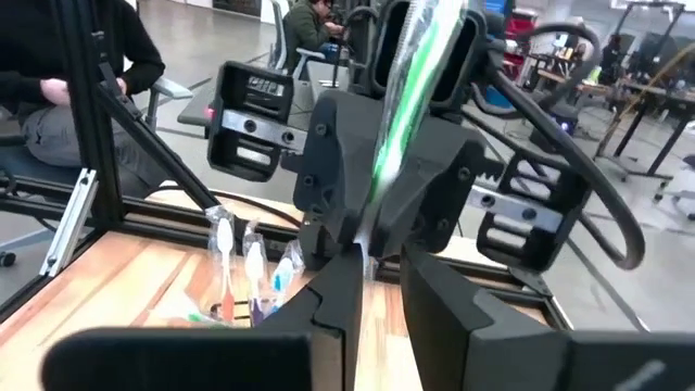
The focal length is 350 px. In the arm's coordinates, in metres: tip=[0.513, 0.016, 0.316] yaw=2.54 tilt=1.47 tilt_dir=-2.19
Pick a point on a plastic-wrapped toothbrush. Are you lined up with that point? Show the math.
Plastic-wrapped toothbrush: pixel (436, 16)
Where the gripper would land if lowered straight down: (381, 255)
Error right in the image ≈ 0.000 m
Error up in the image ≈ 0.011 m
Image right, in the arm's axes = (cos(yaw), sin(yaw)) = (cos(2.54), sin(2.54)) = (-0.824, 0.566)
Image up, in the arm's axes = (-sin(yaw), cos(yaw)) = (-0.566, -0.824)
Move = error right · image right + error up · image up = 0.000 · (-0.824, 0.566) + 0.011 · (-0.566, -0.824) = (-0.006, -0.009) m
New position = tip + move = (0.513, 0.016) + (-0.006, -0.009) = (0.507, 0.007) m
Distance to move = √((-0.006)² + (-0.009)²) = 0.011 m
Lined up (within 0.02 m)? 0.011 < 0.02, so yes
